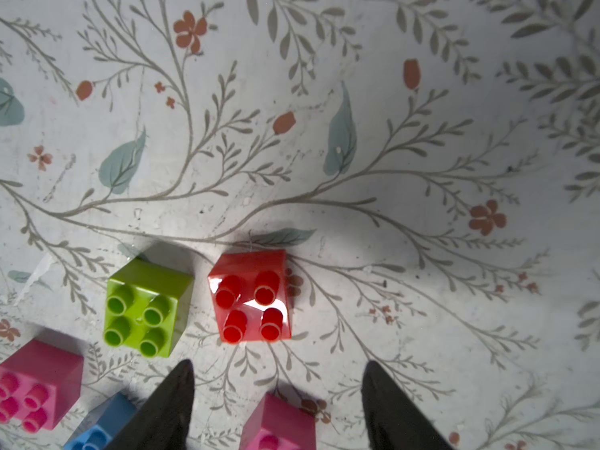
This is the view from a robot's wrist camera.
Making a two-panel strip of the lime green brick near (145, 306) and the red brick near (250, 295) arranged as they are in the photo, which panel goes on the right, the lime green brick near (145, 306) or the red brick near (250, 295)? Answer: the red brick
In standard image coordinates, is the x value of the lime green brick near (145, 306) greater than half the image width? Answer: no
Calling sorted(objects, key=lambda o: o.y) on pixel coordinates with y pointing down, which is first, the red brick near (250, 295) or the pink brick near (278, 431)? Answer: the red brick
